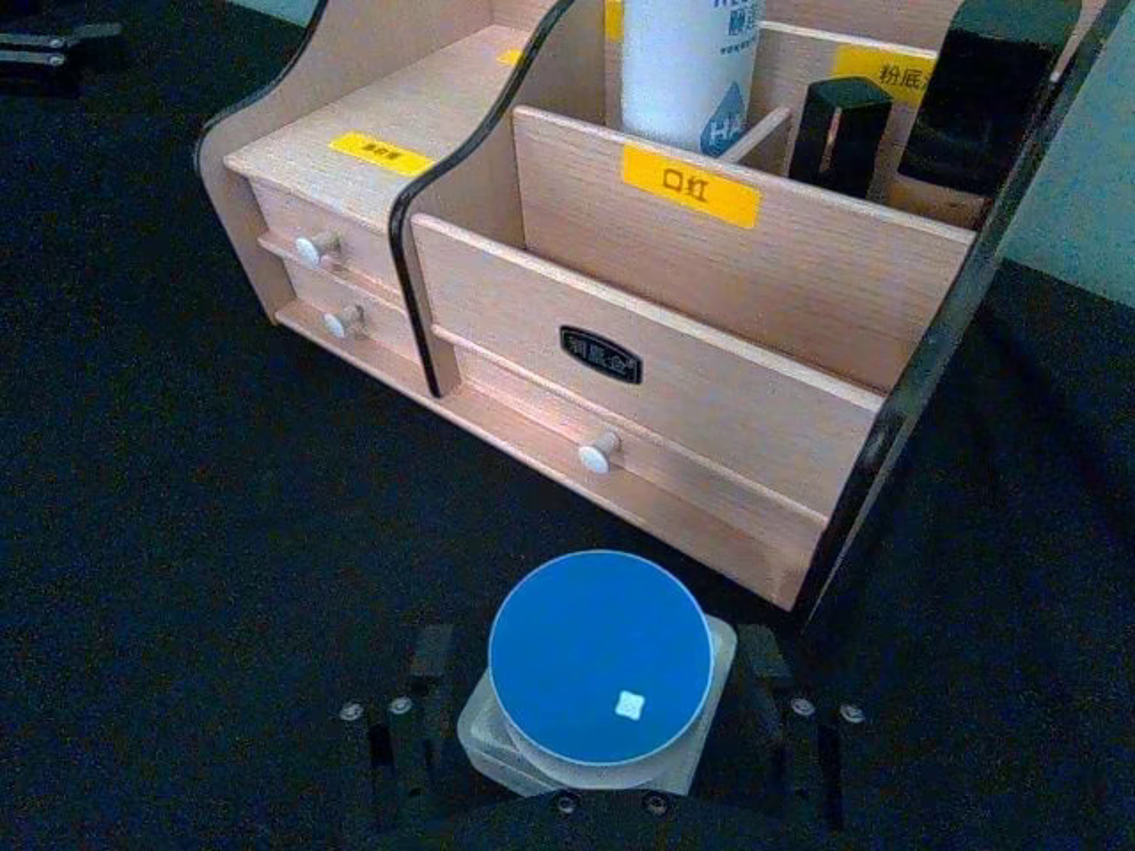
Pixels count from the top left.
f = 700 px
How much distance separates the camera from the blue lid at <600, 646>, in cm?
I'd say 16.4 cm.
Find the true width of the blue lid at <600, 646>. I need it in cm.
5.2 cm or so.
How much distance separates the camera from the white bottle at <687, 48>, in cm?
Its depth is about 21.0 cm.
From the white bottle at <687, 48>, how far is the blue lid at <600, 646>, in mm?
It comes to 175 mm.
